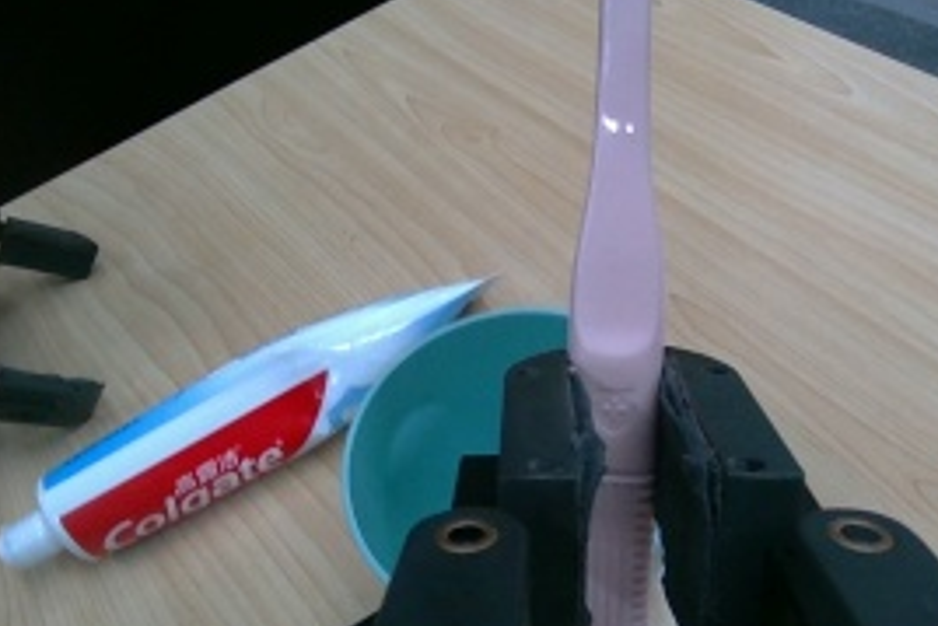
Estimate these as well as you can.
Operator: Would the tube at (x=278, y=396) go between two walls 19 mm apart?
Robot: No.
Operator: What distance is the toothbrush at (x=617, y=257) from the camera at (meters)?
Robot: 0.091
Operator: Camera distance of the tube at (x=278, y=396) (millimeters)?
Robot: 291
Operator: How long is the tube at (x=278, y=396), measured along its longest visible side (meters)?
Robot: 0.202
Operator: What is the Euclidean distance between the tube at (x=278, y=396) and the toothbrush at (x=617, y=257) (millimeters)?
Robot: 230
